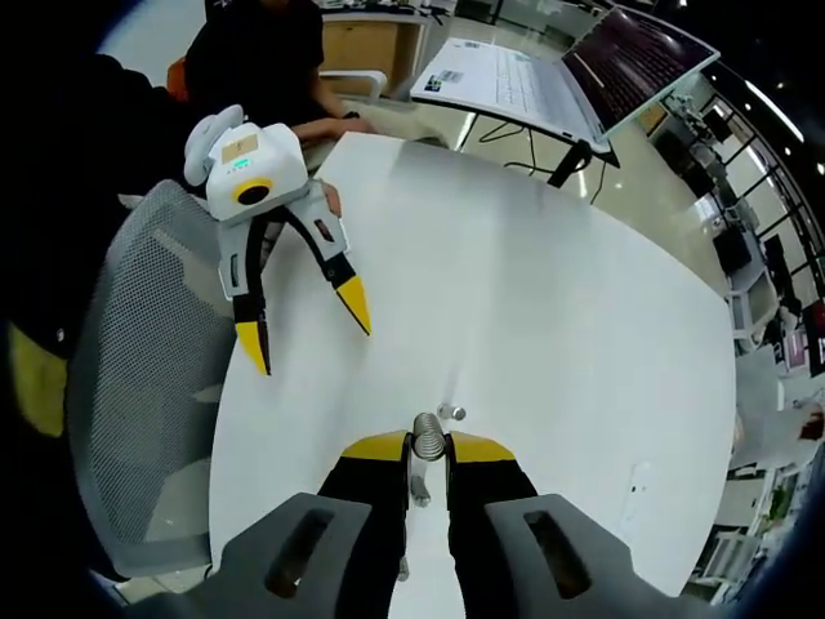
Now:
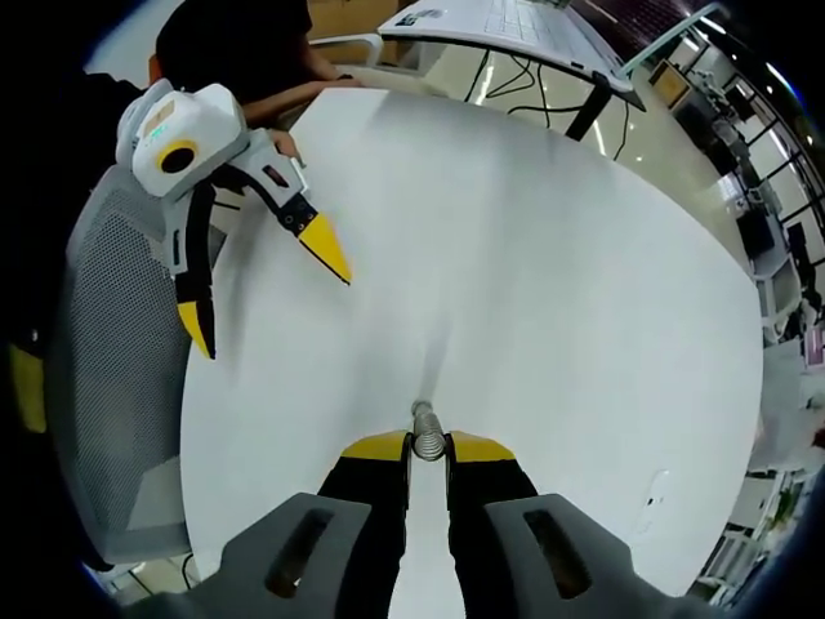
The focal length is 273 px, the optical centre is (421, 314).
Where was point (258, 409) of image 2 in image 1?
[303, 419]
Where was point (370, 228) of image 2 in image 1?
[399, 268]
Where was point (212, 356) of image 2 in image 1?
[268, 373]
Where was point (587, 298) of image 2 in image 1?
[569, 321]
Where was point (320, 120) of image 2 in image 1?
[345, 165]
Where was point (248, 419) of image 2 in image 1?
[292, 428]
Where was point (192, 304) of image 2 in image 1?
[253, 325]
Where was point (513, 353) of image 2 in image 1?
[514, 366]
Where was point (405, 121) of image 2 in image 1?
[420, 173]
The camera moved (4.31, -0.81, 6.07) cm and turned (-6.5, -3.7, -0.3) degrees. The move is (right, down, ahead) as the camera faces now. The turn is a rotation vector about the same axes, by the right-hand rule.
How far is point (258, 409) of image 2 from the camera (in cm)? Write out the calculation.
In image 1: (303, 419)
Lens distortion: too large to triangulate
Depth ≈ 20.5 cm
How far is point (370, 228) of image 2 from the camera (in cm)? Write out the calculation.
In image 1: (399, 268)
Lens distortion: small
Corrected for the turn = (399, 268) rotated by (6.5, 3.7, 0.3) degrees = (417, 236)
Parallax in x = 417 - 370 = 47 px
Pixels from centre = 417 - 421 = -4 px
Depth = (focal length × move right - pixels from centre × move ahead) / parallax = (273 × 4.31 - (-4) × 6.07) / 47 = (1176.63 - (-24.28)) / 47 = 1200.91 / 47 = 25.6 cm
